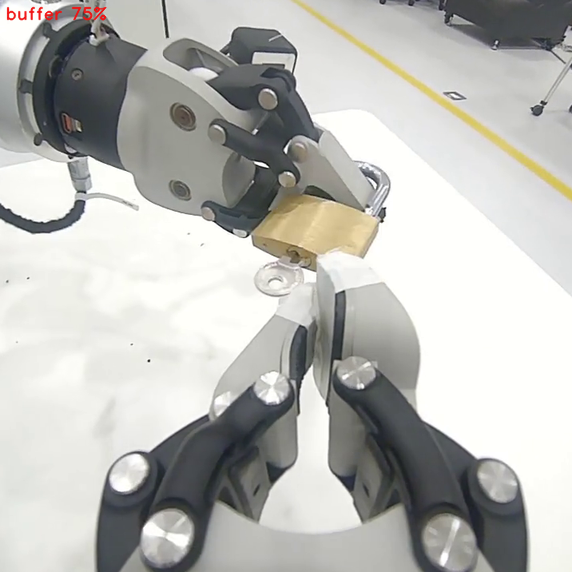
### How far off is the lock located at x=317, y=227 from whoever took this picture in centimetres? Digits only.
16.3

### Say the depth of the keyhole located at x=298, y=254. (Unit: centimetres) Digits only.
16.3

